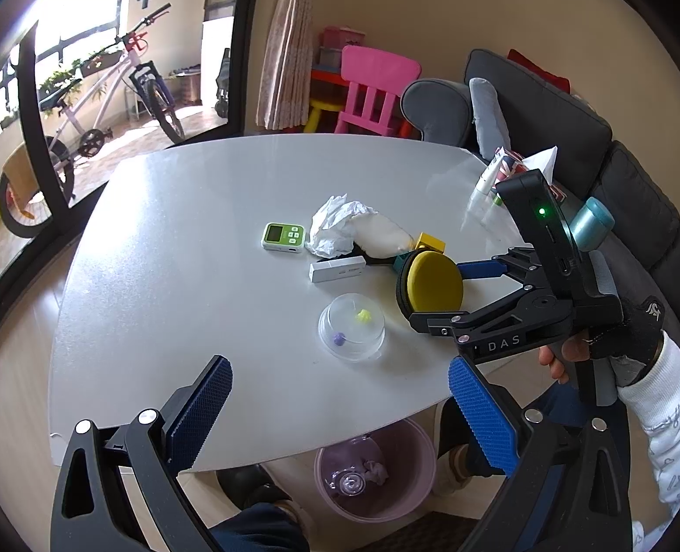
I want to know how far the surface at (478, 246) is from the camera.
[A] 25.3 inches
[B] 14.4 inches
B
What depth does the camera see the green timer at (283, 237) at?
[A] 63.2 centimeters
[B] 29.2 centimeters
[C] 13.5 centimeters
B
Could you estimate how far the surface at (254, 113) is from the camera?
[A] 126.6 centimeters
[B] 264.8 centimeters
A
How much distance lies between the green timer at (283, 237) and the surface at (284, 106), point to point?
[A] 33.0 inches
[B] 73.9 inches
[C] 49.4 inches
C
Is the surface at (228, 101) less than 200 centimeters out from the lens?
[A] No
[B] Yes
B
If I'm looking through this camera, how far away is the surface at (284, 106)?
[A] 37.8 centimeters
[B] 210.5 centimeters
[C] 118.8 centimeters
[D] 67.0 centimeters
C
